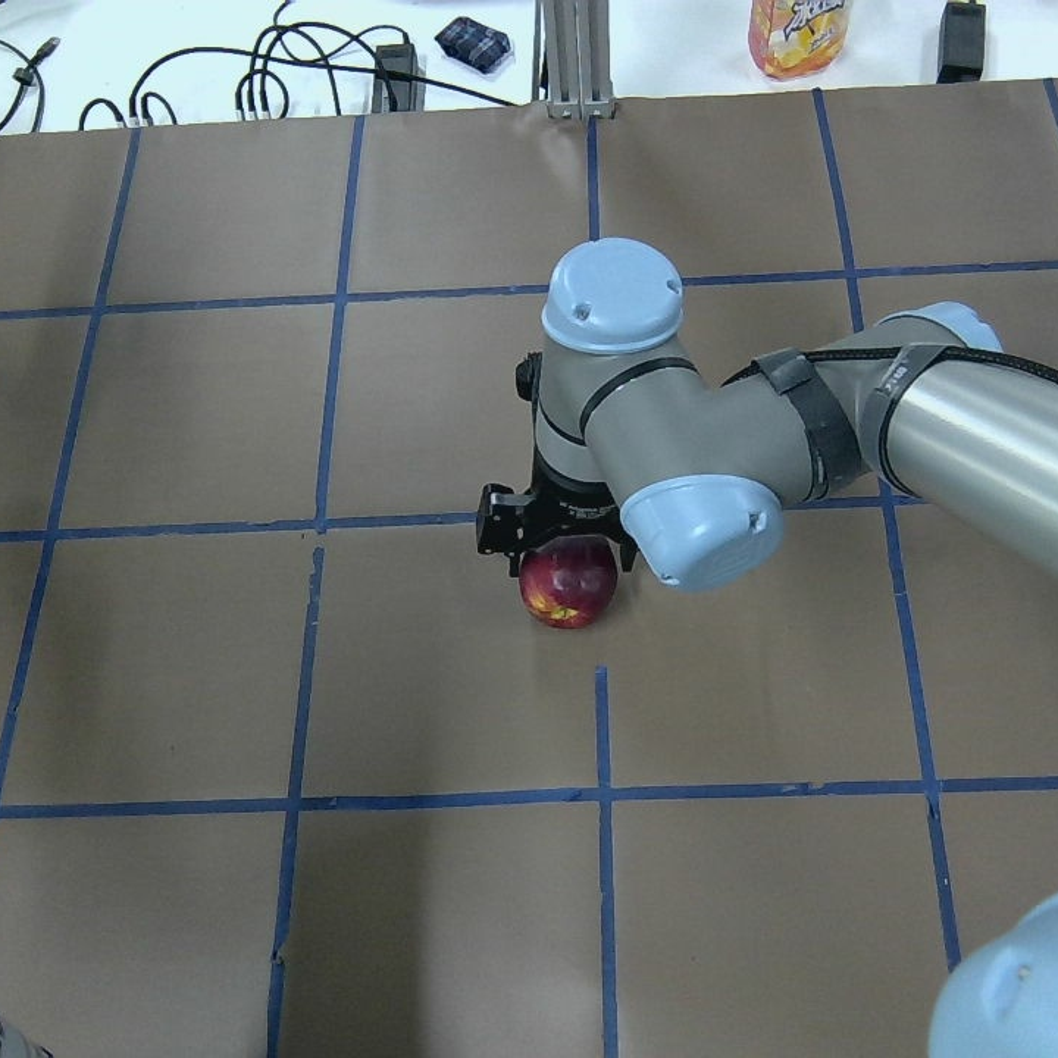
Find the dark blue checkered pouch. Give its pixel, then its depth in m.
(482, 47), 1.209 m
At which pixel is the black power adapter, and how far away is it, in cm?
(409, 94), 116.1 cm
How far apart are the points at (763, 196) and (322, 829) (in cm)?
71.3
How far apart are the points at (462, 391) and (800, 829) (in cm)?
47.7
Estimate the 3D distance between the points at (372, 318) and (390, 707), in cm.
38.3
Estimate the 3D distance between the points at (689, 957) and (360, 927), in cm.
24.1
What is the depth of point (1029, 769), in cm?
77.2
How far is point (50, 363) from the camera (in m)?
0.985
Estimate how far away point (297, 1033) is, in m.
0.728
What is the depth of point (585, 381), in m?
0.572
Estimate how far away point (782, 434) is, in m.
0.533
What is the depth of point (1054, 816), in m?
0.765
